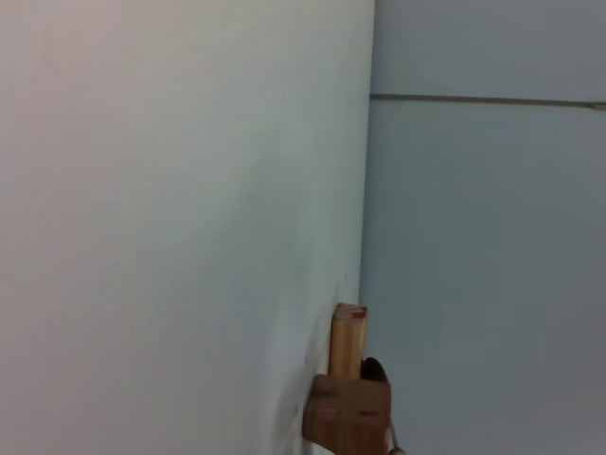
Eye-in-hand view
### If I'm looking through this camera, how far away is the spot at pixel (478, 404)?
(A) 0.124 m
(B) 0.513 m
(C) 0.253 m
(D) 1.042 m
(B) 0.513 m

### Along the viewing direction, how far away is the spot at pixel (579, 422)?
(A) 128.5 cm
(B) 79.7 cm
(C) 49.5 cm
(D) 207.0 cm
(C) 49.5 cm

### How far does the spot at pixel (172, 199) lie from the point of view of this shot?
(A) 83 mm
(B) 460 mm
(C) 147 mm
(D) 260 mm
(A) 83 mm

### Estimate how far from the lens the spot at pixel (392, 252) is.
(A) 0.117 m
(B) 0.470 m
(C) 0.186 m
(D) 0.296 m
(B) 0.470 m

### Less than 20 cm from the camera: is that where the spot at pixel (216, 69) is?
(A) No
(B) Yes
(B) Yes

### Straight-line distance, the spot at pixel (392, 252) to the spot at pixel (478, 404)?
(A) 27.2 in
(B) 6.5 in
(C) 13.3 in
(B) 6.5 in

